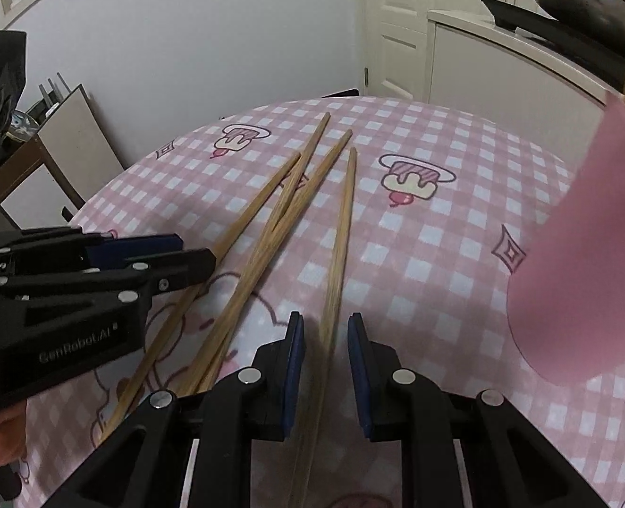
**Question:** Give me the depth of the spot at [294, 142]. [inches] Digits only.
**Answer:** 8.6

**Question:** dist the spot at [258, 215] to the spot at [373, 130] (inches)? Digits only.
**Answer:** 4.7

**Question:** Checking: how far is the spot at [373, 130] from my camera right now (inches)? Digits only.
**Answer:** 8.6

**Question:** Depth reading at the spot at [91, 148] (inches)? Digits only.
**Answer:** 34.5

